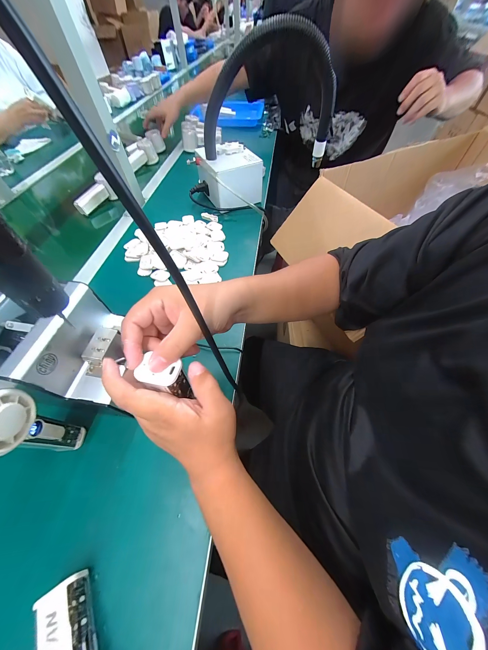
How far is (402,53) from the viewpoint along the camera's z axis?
1.560ft

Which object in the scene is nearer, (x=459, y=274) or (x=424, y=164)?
(x=459, y=274)

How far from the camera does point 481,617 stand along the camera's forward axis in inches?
4.41

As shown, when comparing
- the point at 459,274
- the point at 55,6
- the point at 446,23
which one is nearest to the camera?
the point at 459,274

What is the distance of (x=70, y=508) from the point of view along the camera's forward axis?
0.286 m

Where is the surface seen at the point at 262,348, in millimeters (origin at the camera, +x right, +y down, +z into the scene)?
(43, 53, 495)

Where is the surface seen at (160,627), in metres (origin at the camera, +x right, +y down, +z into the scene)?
(-0.082, 0.299, 0.215)

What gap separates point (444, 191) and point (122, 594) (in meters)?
0.977

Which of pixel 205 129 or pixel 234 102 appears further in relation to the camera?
pixel 234 102

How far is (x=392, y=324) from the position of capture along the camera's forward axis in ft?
0.791

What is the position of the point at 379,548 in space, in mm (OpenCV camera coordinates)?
(107, 178, 173)

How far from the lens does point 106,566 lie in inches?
9.55

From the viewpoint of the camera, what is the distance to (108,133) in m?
0.470

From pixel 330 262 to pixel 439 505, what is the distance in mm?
280

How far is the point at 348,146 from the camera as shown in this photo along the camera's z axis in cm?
70.3

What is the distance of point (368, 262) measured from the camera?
27.3cm

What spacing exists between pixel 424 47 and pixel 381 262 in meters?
0.646

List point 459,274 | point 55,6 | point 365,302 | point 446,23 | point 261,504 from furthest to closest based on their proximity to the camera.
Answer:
point 446,23 > point 55,6 > point 365,302 > point 261,504 > point 459,274

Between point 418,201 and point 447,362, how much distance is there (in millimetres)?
653

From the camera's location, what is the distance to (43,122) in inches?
34.56

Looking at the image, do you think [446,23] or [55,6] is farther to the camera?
[446,23]

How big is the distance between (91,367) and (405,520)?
0.342 m

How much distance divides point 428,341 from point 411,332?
2.1 centimetres
